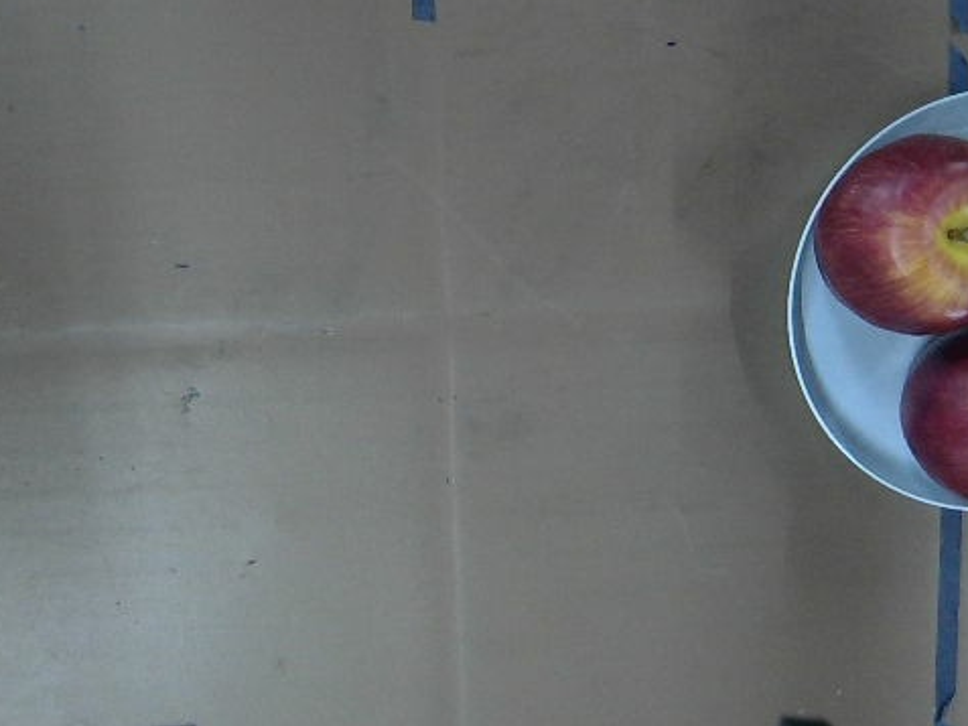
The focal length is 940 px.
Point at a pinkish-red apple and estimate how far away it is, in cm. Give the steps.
Pixel: (928, 224)
Edges: (927, 134), (927, 333)
Size in pixels = 333 - 134 = 199 px
Physical size ~ 7.7 cm
Depth = focal length * physical size / size in pixels = 940 * 7.7 / 199 = 36.4 cm
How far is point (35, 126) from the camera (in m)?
0.422
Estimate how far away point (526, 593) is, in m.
0.445
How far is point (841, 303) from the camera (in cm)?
39.7
